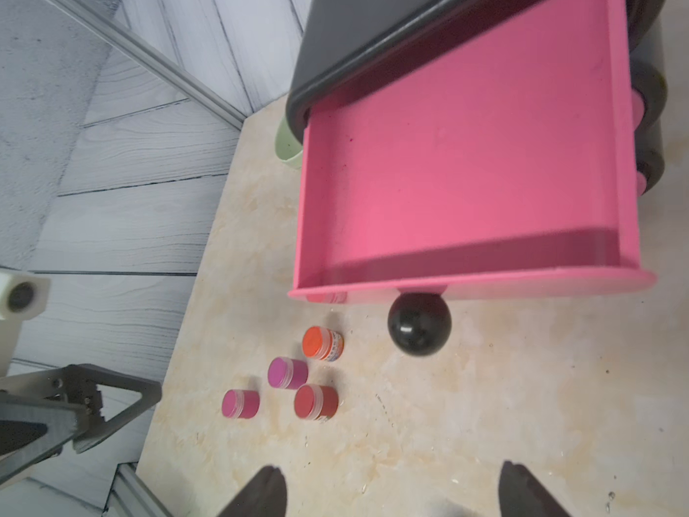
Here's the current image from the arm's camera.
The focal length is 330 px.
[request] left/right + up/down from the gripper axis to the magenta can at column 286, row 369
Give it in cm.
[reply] You'd move 12.0 centimetres left and 15.7 centimetres down.
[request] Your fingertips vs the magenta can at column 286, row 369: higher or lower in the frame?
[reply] The fingertips are lower in the frame.
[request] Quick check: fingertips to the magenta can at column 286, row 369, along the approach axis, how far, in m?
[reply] Something like 0.221 metres.
